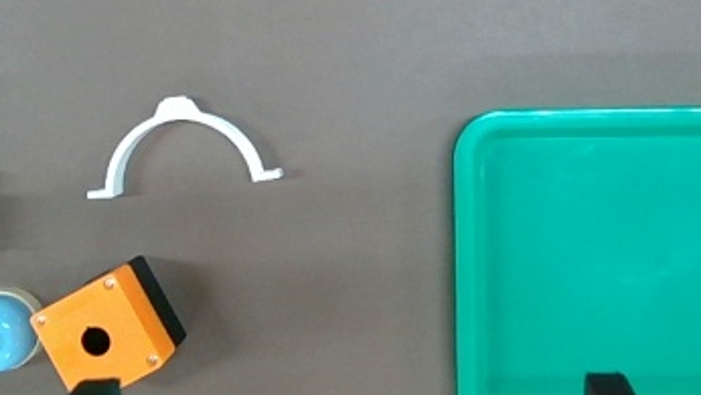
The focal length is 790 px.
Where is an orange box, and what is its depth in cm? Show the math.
Pixel: (114, 329)
Opposite edges: (85, 287), (138, 380)
Size in pixels = √((138 - 85)² + (380 - 287)²) = 107 px
True size ≈ 7.8 cm
Depth = focal length · true size / size in pixels = 790 · 7.8 / 107 = 57.6 cm
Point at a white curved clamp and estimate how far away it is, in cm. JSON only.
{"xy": [173, 110], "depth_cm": 60.9}
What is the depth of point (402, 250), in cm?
62.1
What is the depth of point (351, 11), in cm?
61.4
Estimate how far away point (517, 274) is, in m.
0.62
